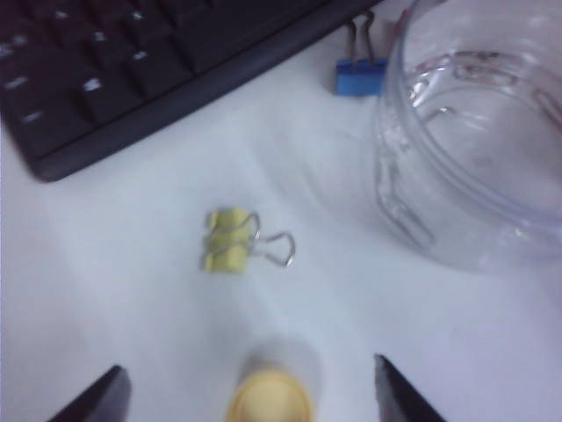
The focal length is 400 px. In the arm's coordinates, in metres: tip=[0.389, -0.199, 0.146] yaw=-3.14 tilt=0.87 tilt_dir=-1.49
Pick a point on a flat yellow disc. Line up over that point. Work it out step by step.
Flat yellow disc: at (270, 401)
Spot straight below the gripper: (276, 369)
Gap right in the picture ≈ -0.002 m
Gap up in the picture ≈ -0.011 m
Picture right, in the arm's axes = (cos(yaw), sin(yaw)) = (cos(-3.14), sin(-3.14)) = (-1.000, -0.002)
Picture up, in the arm's axes = (-sin(yaw), cos(yaw)) = (0.002, -1.000)
Move = gap right * picture right + gap up * picture up = -0.002 * (-1.000, -0.002) + (-0.011) * (0.002, -1.000) = (0.002, 0.011) m
Goal = tip + move = (0.389, -0.199) + (0.002, 0.011) = (0.391, -0.188) m
Distance to move = sqrt(0.002^2 + 0.011^2) = 0.011 m
Already lined up (within 0.02 m)? 0.011 < 0.02, so yes
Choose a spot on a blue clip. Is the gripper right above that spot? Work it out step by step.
Blue clip: at (358, 76)
Spot straight below the gripper: (276, 369)
Gap right in the picture ≈ 0.035 m
Gap up in the picture ≈ 0.128 m
Picture right, in the arm's axes = (cos(yaw), sin(yaw)) = (cos(-3.14), sin(-3.14)) = (-1.000, -0.002)
Picture up, in the arm's axes = (-sin(yaw), cos(yaw)) = (0.002, -1.000)
Move = gap right * picture right + gap up * picture up = 0.035 * (-1.000, -0.002) + 0.128 * (0.002, -1.000) = (-0.035, -0.128) m
Goal = tip + move = (0.389, -0.199) + (-0.035, -0.128) = (0.354, -0.327) m
Distance to move = sqrt((-0.035)^2 + (-0.128)^2) = 0.133 m
Lined up (within 0.02 m)? 0.133 >= 0.02, so no
